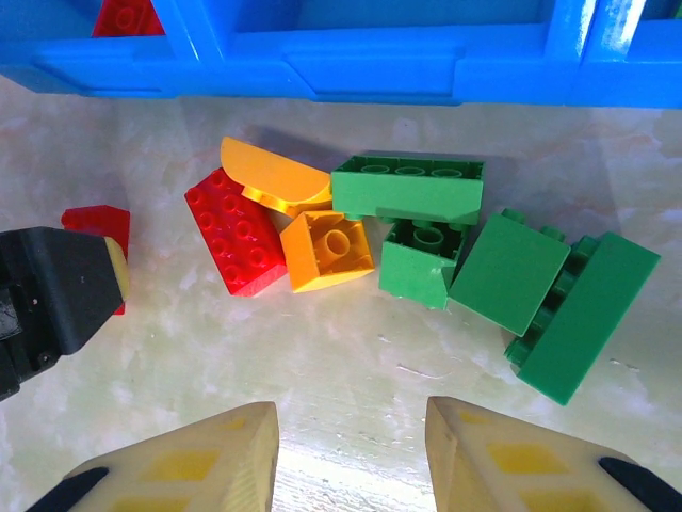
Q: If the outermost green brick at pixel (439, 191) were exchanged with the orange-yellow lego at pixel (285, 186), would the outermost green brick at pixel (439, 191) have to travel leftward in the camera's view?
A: yes
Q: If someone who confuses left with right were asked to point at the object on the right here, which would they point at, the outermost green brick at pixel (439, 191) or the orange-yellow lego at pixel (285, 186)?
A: the orange-yellow lego
